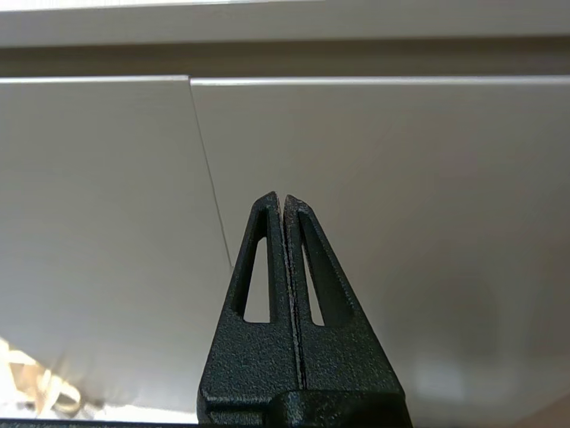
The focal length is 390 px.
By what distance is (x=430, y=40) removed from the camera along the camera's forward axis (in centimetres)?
24.5

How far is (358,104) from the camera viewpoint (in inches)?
10.50

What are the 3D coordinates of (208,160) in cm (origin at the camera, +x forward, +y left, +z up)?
(31.1, 6.3, 4.3)

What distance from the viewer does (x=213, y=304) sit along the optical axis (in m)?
0.497

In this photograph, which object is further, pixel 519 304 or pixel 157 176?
pixel 519 304

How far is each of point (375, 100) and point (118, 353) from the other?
64.2cm

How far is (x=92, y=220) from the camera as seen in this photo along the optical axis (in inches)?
15.13

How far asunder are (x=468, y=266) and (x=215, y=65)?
0.300 metres

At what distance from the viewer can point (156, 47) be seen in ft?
0.834

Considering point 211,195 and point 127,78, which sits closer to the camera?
point 127,78

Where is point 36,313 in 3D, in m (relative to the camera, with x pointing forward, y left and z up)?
(0.576, 0.396, -0.159)

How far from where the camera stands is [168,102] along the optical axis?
27.5 cm

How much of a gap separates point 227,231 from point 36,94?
0.198 metres

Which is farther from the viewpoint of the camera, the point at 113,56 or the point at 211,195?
the point at 211,195

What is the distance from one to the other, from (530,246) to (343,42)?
0.255 metres

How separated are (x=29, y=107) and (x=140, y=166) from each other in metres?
0.094

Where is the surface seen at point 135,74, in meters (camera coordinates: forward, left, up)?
(0.266, 0.106, 0.099)

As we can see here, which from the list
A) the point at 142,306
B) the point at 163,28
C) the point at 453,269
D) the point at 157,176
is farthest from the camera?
the point at 142,306

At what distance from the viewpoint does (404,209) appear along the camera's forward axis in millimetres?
336

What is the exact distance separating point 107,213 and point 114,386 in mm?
631

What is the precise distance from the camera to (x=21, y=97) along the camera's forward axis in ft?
0.915

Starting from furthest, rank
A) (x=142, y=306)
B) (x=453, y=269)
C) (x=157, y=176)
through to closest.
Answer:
(x=142, y=306) > (x=453, y=269) > (x=157, y=176)

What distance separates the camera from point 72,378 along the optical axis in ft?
2.721
